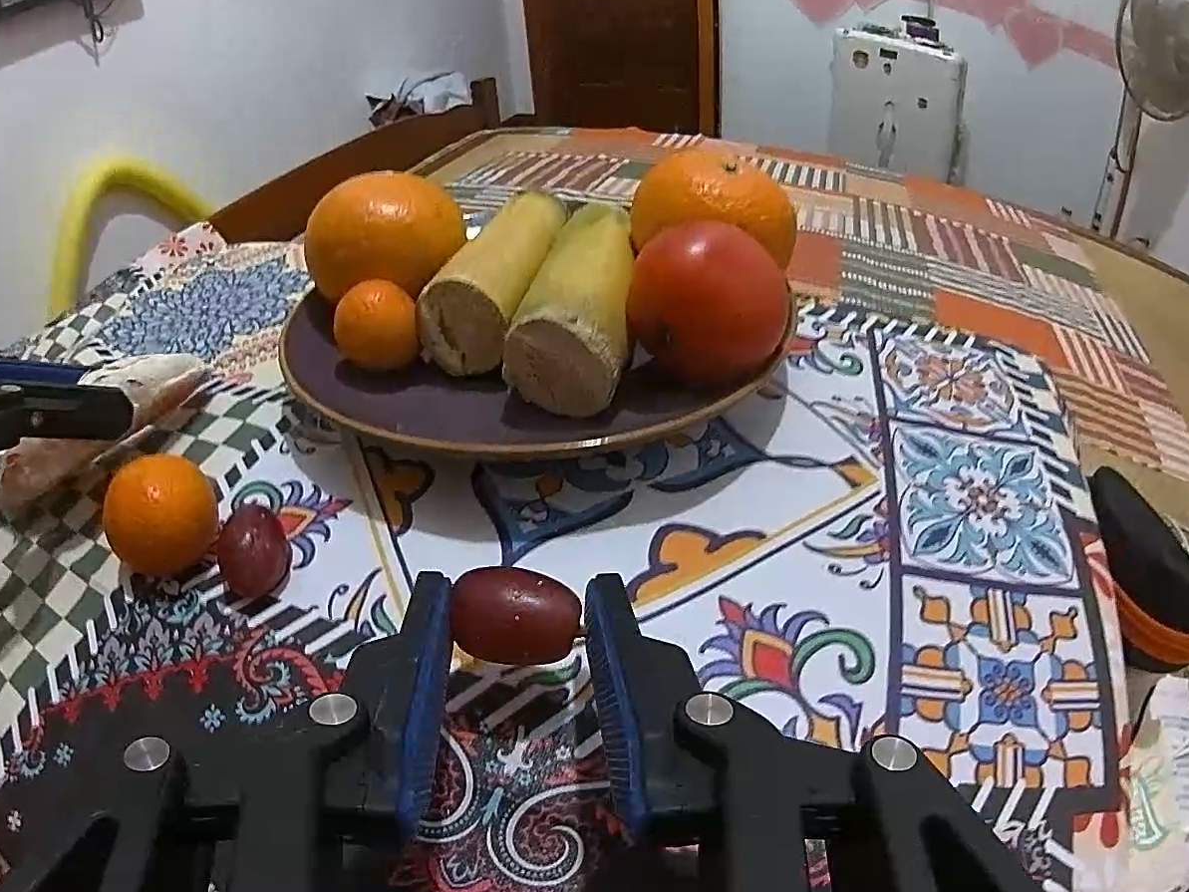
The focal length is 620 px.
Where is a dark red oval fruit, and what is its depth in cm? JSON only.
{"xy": [510, 618], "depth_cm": 11.0}
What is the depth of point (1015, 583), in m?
0.129
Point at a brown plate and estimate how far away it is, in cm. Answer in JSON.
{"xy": [417, 407], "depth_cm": 19.9}
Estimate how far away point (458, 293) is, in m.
0.195
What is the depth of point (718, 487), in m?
0.175
